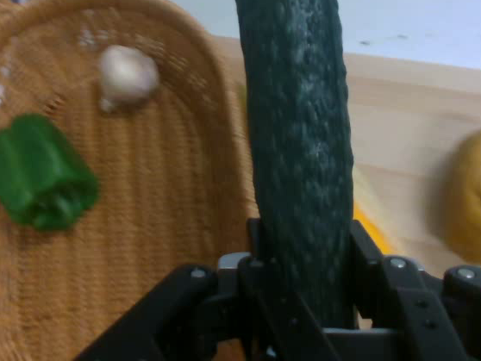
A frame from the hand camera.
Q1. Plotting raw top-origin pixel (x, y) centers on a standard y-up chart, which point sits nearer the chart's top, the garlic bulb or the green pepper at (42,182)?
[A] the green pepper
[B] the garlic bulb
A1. A

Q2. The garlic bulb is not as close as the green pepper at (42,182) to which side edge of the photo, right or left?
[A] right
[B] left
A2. B

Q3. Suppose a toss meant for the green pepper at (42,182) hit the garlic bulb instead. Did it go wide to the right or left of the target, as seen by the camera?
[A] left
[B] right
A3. B

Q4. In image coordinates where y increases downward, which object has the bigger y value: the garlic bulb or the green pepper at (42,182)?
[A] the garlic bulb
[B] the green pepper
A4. B

